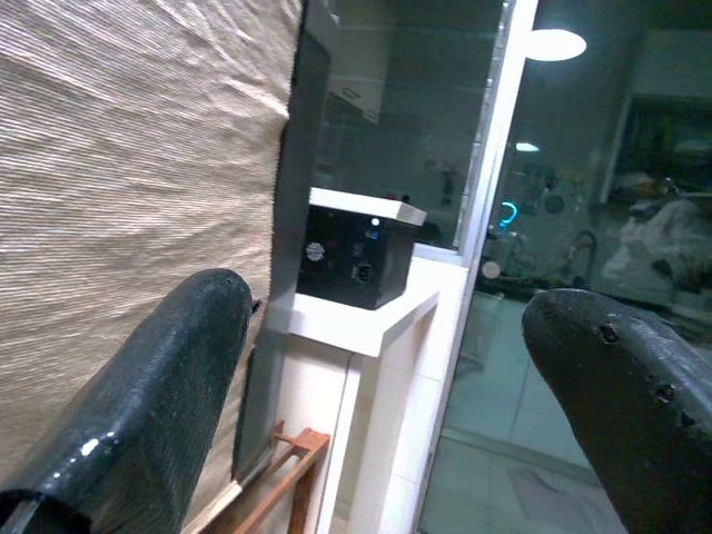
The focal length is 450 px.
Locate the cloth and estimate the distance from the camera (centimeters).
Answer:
(122, 145), 22.7 centimeters

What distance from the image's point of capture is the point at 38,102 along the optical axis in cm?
18.5

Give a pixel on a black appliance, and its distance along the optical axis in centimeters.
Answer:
[356, 261], 69.0 centimeters

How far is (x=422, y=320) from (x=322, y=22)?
736 millimetres

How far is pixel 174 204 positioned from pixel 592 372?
0.25 metres

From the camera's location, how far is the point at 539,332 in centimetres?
9.6

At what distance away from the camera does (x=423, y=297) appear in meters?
0.90

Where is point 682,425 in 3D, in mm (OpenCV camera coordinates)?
(45, 22, 61)

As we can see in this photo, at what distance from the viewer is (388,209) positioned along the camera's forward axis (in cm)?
67.1

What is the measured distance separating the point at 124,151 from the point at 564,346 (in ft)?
0.73

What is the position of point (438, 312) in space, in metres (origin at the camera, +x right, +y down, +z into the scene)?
(0.196, 0.115, 1.023)

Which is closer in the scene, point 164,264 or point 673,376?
point 673,376

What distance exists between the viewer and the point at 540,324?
9.5 cm

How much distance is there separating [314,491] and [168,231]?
0.48 metres

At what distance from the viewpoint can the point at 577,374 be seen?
8.4 cm

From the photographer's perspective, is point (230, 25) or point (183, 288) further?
point (230, 25)

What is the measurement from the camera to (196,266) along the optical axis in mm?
298

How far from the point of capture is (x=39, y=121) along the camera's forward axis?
187 millimetres

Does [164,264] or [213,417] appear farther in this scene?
[164,264]
